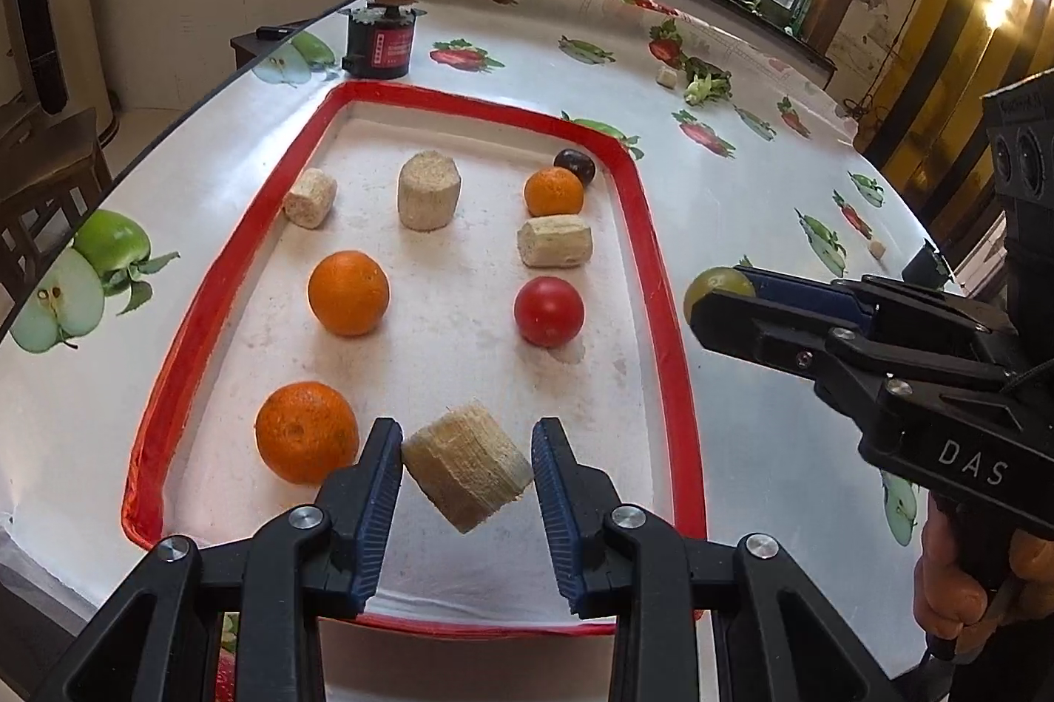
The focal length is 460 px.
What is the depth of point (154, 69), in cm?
136.1
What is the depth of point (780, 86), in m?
0.573
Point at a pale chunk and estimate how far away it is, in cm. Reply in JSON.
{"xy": [461, 460], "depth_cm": 11.3}
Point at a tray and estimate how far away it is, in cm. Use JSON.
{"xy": [444, 346], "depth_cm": 20.3}
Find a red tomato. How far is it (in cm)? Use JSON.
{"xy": [547, 307], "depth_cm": 19.5}
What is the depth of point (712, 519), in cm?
17.4
